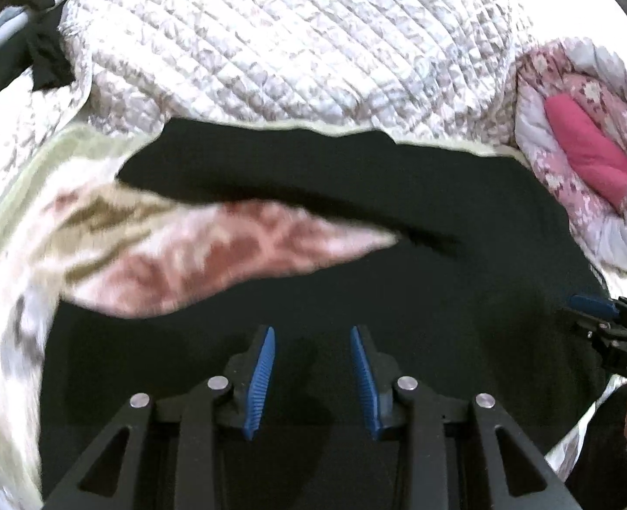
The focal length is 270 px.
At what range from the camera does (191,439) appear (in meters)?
0.05

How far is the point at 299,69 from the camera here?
33.6cm

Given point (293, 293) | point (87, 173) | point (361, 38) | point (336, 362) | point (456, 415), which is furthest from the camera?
point (361, 38)

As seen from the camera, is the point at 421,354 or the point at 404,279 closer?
the point at 421,354

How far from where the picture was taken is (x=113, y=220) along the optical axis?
194mm

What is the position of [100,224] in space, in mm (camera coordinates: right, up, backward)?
(-192, 29, -184)

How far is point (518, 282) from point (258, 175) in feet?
0.88

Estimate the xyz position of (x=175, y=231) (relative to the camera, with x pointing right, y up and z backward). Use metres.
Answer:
(-0.127, 0.022, -0.223)

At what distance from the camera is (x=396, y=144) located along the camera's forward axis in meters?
0.32

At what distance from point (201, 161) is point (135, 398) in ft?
0.77

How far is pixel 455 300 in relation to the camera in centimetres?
18.5

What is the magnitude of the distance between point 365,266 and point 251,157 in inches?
6.03

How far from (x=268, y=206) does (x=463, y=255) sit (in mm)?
182

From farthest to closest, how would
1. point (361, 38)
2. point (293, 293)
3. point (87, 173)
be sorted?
point (361, 38), point (87, 173), point (293, 293)

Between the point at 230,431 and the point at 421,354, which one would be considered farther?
the point at 421,354

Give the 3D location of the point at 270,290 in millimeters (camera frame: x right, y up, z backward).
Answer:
(-29, -24, -178)

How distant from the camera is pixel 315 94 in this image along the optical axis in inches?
14.25

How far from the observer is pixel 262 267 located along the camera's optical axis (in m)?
0.19

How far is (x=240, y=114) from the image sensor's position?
14.48 inches

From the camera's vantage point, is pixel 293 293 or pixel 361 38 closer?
pixel 293 293

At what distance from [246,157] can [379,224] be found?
5.68 inches

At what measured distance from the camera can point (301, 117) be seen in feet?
1.26

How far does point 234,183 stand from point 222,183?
0.01 m
